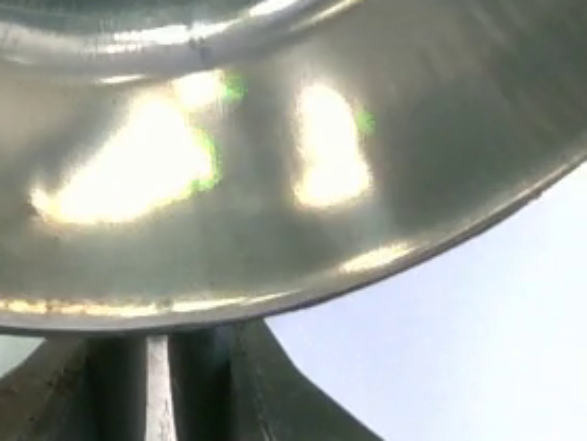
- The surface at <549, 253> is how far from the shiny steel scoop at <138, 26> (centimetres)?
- Best guess: 37.0 centimetres.
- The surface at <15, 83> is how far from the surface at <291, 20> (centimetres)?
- Best guess: 3.8 centimetres.
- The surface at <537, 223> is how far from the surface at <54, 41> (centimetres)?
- Best guess: 38.4 centimetres.
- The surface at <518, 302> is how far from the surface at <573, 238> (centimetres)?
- Best guess: 4.3 centimetres.
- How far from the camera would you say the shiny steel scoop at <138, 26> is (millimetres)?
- The depth is 111 millimetres.
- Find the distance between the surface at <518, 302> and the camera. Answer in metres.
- 0.440 metres, roughly.
